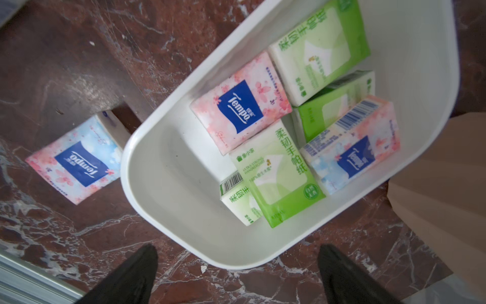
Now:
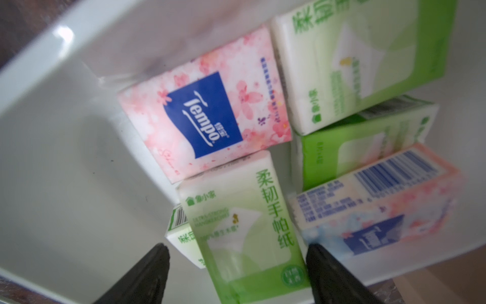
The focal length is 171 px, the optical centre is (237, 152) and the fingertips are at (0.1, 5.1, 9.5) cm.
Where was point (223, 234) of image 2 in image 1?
[263, 174]
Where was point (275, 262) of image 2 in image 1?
[298, 184]
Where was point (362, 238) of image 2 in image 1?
[348, 159]
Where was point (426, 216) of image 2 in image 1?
[383, 135]
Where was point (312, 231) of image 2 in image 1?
[316, 160]
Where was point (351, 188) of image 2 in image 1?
[334, 130]
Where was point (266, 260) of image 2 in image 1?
[292, 184]
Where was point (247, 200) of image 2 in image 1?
[273, 149]
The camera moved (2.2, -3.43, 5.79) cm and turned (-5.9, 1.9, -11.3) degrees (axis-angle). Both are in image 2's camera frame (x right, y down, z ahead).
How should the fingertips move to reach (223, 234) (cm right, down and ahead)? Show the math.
In image 1: (263, 174)
Lens distortion: small
With the camera's turn undone = (263, 174) rotated by (5.9, -1.9, 11.3) degrees = (254, 160)
Disparity in y = 160 − 234 = -74 px
Pixels from centre = 160 − 152 = 8 px
Depth = (focal length × move down − pixels from centre × move ahead) ÷ disparity = (171 × (-3.43) − 8 × 5.79) ÷ (-74) = (-586.53 − 46.32) ÷ (-74) = -632.85 ÷ (-74) = 8.6 cm
Right of the camera ≈ -0.7 cm
Down from the camera ≈ 3.8 cm
Offset = (right, down, depth) − fingertips = (-0.7, 3.8, 8.6) − (0.1, 5.1, 9.5) = (-0.8, -1.3, -0.9) cm
If I closed now, would that point be between the fingertips? maybe
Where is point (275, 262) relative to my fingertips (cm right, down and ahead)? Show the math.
In image 1: (298, 184)
Lens distortion: small
With the camera's turn undone = (298, 184) rotated by (5.9, -1.9, 11.3) degrees = (285, 176)
Disparity in y = 176 − 262 = -86 px
Pixels from centre = 176 − 152 = 24 px
Depth = (focal length × move down − pixels from centre × move ahead) ÷ disparity = (171 × (-3.43) − 24 × 5.79) ÷ (-86) = (-586.53 − 138.96) ÷ (-86) = -725.49 ÷ (-86) = 8.4 cm
Right of the camera ≈ 1.9 cm
Down from the camera ≈ 5.1 cm
Offset = (right, down, depth) − fingertips = (1.9, 5.1, 8.4) − (0.1, 5.1, 9.5) = (1.8, 0.0, -1.1) cm
If I closed now, would that point be between the fingertips? yes
